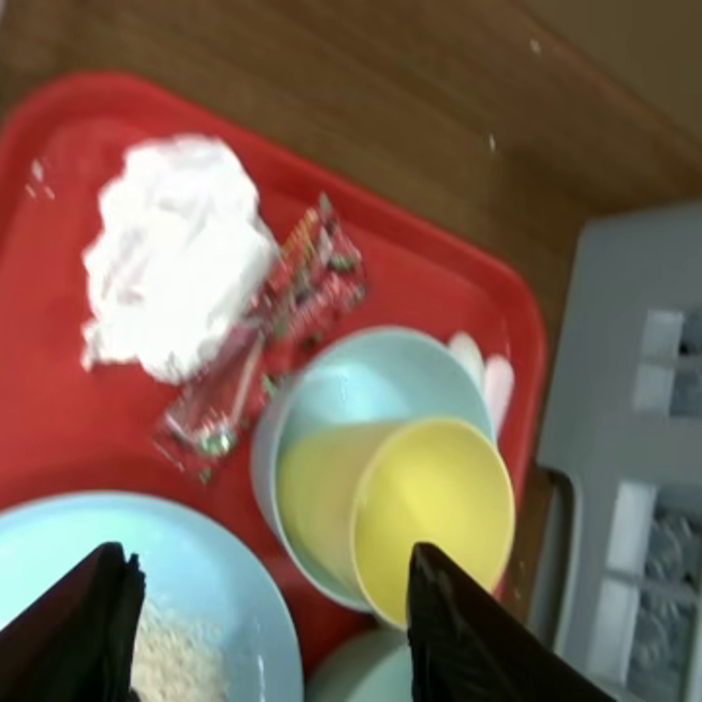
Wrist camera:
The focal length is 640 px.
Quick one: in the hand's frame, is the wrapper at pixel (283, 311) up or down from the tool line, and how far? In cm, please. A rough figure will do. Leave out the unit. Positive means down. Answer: 4
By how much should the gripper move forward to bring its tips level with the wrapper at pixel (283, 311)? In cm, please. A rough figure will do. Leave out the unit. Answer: 19
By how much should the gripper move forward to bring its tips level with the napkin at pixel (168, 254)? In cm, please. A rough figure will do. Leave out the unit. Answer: 18
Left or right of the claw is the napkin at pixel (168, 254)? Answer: left
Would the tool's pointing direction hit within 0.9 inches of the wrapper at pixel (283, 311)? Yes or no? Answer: No
